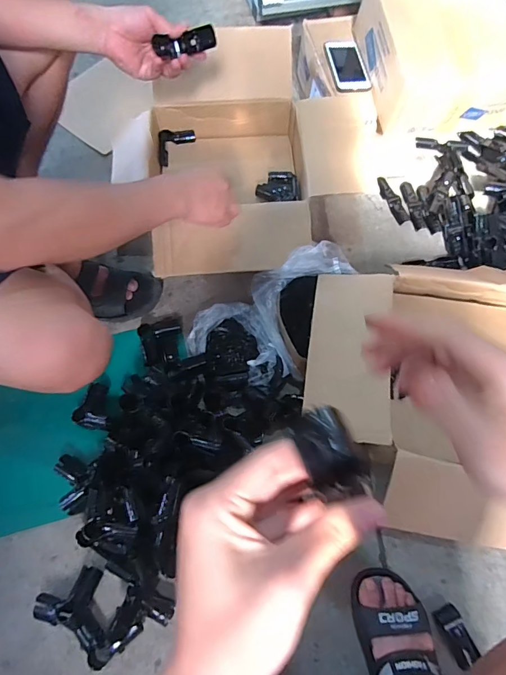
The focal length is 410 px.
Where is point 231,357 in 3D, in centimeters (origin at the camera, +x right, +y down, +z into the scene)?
(-4.2, 3.9, 81.2)

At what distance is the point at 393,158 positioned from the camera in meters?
1.010

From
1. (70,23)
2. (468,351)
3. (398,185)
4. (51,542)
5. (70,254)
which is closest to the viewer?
(468,351)

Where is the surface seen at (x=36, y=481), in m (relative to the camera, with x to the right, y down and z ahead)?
(-0.383, 0.255, 0.734)

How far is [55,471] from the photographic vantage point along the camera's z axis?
720 millimetres

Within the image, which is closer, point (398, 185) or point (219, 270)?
point (219, 270)

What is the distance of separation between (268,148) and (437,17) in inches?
15.52

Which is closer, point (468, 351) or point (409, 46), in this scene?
point (468, 351)

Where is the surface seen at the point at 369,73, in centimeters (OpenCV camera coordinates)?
(26.2, -59.5, 93.3)

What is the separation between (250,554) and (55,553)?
63.6 cm

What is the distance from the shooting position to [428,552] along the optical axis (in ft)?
2.287

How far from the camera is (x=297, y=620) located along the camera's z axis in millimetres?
199

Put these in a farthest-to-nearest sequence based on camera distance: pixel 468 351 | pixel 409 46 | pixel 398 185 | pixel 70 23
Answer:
pixel 398 185 → pixel 409 46 → pixel 70 23 → pixel 468 351

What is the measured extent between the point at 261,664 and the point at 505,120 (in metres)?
1.252

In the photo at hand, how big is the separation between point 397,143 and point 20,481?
1.102 m

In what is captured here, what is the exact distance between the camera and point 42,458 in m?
0.748

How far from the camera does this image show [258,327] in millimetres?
795

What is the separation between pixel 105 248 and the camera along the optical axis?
0.508 m

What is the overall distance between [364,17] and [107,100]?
62.7 cm

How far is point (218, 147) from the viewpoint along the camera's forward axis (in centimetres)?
97.7

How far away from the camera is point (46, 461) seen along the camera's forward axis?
747 mm

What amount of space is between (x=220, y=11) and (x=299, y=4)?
1.024 feet

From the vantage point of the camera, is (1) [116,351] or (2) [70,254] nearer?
(2) [70,254]
